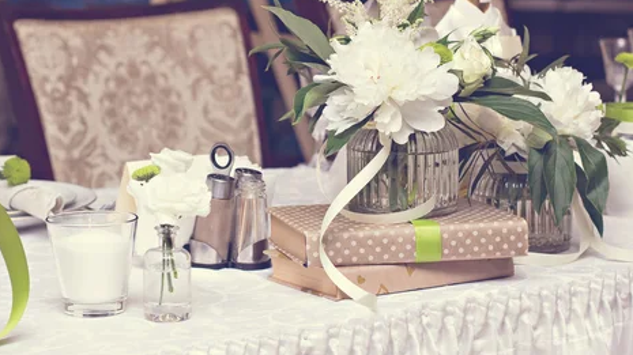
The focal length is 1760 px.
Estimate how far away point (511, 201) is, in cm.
161.4
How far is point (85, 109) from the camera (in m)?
2.248
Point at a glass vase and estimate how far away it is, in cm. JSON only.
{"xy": [406, 172], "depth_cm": 151.8}
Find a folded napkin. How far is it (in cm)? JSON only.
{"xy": [2, 188], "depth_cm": 173.7}
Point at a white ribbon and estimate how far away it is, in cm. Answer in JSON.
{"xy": [364, 218], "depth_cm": 151.0}
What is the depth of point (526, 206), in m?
1.614
